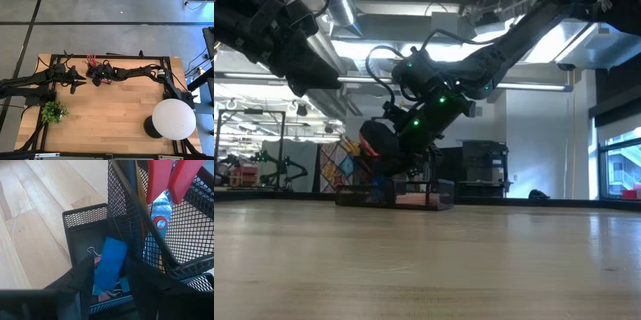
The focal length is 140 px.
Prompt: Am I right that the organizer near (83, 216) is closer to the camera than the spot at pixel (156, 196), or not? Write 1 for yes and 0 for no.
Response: 0

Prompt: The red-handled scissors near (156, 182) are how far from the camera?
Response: Approx. 100 mm

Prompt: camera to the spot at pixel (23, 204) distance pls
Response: Approx. 216 mm

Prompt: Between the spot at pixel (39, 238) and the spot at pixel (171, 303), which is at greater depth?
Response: The spot at pixel (39, 238)

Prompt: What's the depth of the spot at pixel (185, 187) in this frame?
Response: Approx. 105 mm

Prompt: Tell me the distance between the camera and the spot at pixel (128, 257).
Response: Approx. 101 mm

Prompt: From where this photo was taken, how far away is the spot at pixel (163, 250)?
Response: Approx. 74 mm

